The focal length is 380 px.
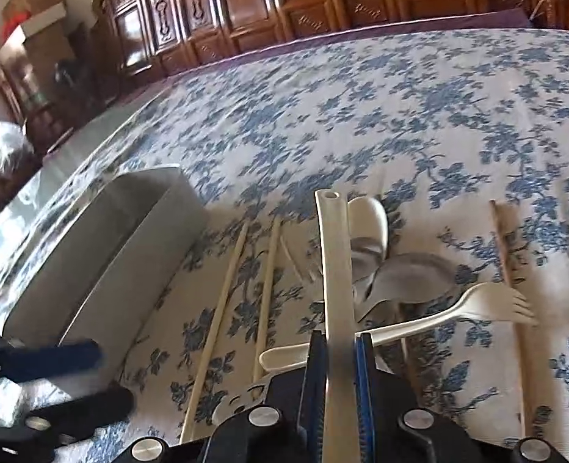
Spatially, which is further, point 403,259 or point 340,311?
point 403,259

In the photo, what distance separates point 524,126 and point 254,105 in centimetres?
36.5

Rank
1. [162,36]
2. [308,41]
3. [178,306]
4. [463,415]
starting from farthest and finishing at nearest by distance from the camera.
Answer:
1. [162,36]
2. [308,41]
3. [178,306]
4. [463,415]

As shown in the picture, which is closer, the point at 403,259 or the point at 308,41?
the point at 403,259

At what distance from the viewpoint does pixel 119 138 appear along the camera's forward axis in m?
0.688

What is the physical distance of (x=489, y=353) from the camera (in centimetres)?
16.1

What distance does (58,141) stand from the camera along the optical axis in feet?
5.299

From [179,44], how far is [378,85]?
1.439m

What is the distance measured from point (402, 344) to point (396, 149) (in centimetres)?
19.3

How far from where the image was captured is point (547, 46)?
40.3cm

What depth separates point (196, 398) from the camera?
0.676 ft

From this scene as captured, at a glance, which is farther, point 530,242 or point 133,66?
point 133,66

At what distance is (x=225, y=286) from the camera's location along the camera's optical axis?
0.267m

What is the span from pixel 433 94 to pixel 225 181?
0.244 meters

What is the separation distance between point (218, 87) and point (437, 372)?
0.652 meters

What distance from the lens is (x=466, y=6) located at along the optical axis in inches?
37.57

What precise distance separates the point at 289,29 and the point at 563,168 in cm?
129.7

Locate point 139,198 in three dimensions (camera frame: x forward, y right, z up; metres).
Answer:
(0.381, -0.156, 0.036)

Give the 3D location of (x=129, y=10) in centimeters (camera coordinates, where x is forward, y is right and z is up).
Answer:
(156.3, -83.0, 111.6)

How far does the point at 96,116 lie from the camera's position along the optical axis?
1722 millimetres

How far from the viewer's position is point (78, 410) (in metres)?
0.127

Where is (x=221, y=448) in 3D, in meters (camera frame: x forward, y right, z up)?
(0.066, -0.014, -0.043)

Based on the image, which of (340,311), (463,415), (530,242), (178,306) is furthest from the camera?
(178,306)
